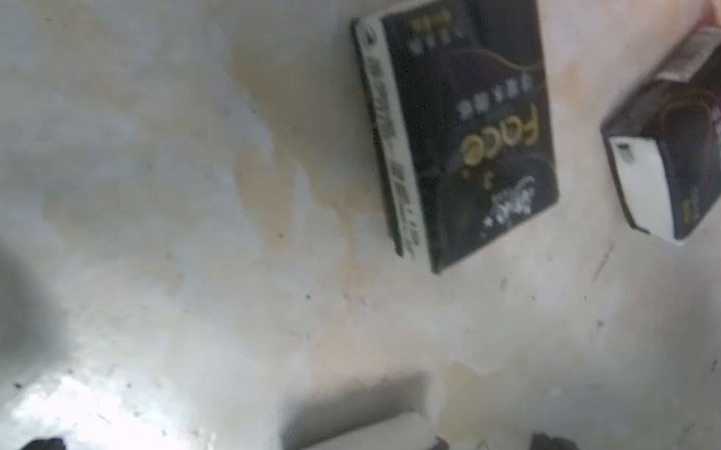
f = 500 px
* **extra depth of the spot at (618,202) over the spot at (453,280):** 3.7 centimeters.
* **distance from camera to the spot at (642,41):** 18.8 centimeters.
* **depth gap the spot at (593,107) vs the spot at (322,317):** 3.8 centimeters.
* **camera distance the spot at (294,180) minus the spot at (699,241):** -11.9 centimeters.
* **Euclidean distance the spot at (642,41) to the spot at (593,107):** 3.1 centimeters.
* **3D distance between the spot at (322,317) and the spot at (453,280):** 4.9 centimeters.
